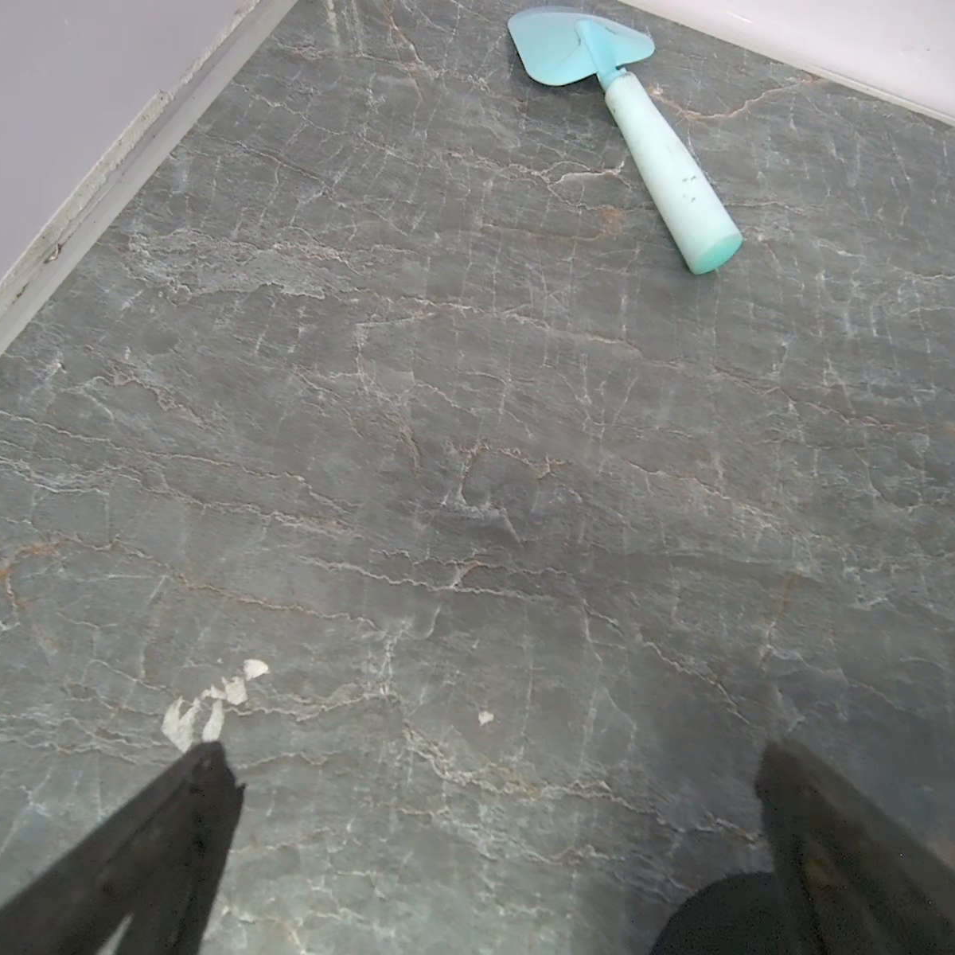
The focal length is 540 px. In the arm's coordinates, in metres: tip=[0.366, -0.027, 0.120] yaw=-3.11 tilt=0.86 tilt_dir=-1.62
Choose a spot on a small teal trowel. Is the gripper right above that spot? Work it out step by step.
Small teal trowel: at (571, 44)
Going straight down, the gripper lands at: (458, 737)
Error right in the image ~ 0.054 m
Error up in the image ~ 0.310 m
Image right, in the arm's axes = (cos(yaw), sin(yaw)) = (cos(-3.11), sin(-3.11)) = (-1.000, -0.032)
Image up, in the arm's axes = (-sin(yaw), cos(yaw)) = (0.032, -1.000)
Move = error right * image right + error up * image up = 0.054 * (-1.000, -0.032) + 0.310 * (0.032, -1.000) = (-0.044, -0.312) m
Target = tip + move = (0.366, -0.027) + (-0.044, -0.312) = (0.322, -0.339) m
Distance to move = sqrt((-0.044)**2 + (-0.312)**2) = 0.315 m
Lined up (within 0.02 m)? 0.315 >= 0.02, so no
